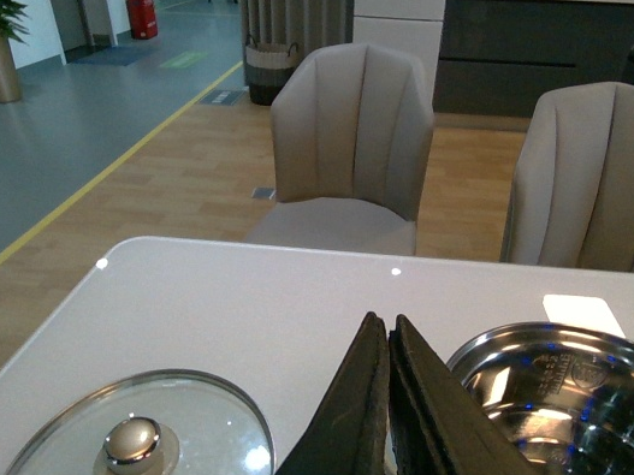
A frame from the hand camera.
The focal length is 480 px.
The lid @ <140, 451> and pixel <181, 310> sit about 0.27 metres from each other.
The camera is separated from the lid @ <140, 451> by 0.40 metres.
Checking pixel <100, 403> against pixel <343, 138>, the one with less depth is pixel <100, 403>.
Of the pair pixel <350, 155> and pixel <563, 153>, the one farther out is pixel <350, 155>.
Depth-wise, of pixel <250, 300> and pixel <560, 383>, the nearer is pixel <560, 383>.
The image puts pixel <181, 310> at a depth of 0.66 metres.
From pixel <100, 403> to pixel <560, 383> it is 0.46 metres.
